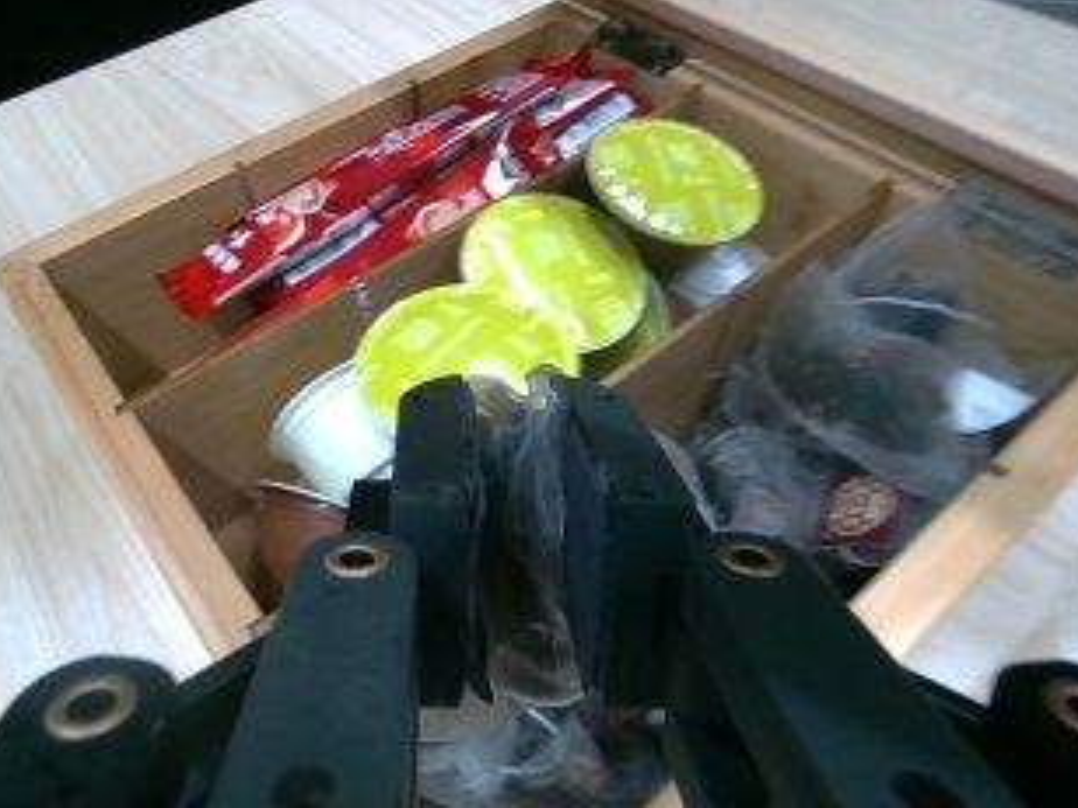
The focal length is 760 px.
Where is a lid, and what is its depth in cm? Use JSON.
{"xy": [547, 246], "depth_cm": 21.4}
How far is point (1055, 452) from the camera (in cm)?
16.0
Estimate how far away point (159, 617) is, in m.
0.23
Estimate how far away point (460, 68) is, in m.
0.27
